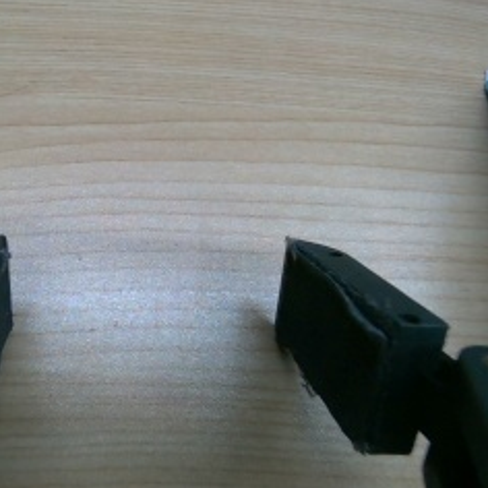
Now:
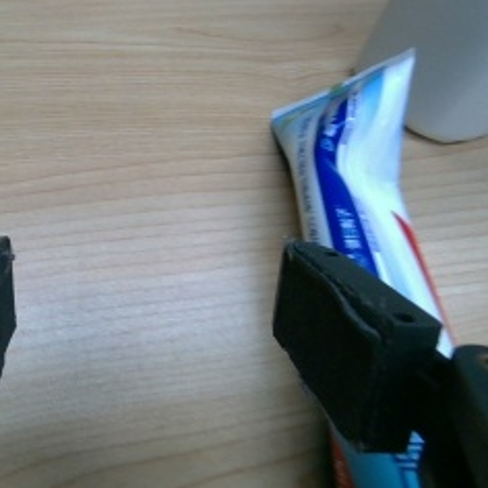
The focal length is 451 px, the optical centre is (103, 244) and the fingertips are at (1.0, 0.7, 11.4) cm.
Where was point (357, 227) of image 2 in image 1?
out of view
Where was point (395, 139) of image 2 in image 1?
out of view
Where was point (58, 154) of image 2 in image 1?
[184, 94]
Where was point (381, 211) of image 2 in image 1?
out of view
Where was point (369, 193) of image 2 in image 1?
out of view
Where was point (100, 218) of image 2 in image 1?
[233, 184]
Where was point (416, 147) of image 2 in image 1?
out of view
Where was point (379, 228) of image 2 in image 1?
out of view
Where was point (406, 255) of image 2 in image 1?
out of view
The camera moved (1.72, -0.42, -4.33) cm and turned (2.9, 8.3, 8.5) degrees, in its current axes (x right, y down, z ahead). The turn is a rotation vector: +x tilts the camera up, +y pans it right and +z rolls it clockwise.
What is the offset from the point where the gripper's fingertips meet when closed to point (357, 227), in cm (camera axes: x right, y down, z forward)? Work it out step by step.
Match in image 1: out of view, so can't triangulate
Estimated depth ≈ 13.7 cm
Right of the camera = (x − centre x) × depth ÷ focal length = (357 − 103) × 13.7 ÷ 451 = 7.7 cm
Down from the camera = (y − centre y) × depth ÷ focal length = (227 − 244) × 13.7 ÷ 451 = -0.5 cm
From the fingertips = (right, down, depth) − fingertips = (7.7, -0.5, 13.7) − (1.0, 0.7, 11.4) = (6.7, -1.2, 2.3) cm
Between the fingers? no
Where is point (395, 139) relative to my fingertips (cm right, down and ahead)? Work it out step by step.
Match in image 1: out of view, so can't triangulate
Estimated depth ≈ 16.8 cm
Right of the camera ≈ 11.0 cm
Down from the camera ≈ -4.0 cm
From the fingertips = (right, down, depth) − fingertips = (11.0, -4.0, 16.8) − (1.0, 0.7, 11.4) = (10.0, -4.7, 5.4) cm
Between the fingers? no
